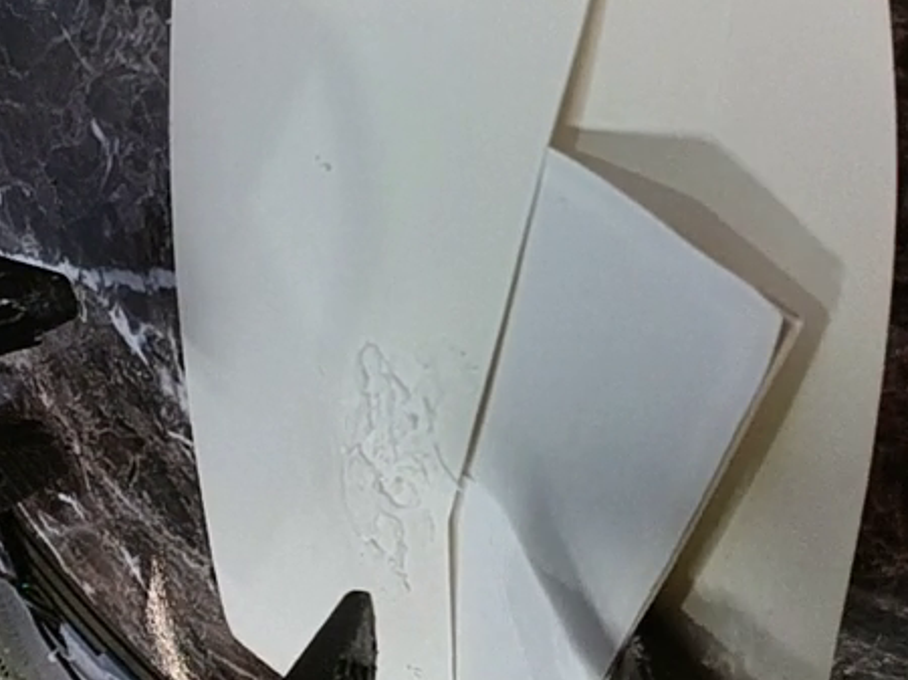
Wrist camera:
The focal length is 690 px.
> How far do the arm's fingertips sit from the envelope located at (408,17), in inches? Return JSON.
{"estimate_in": 3.6}
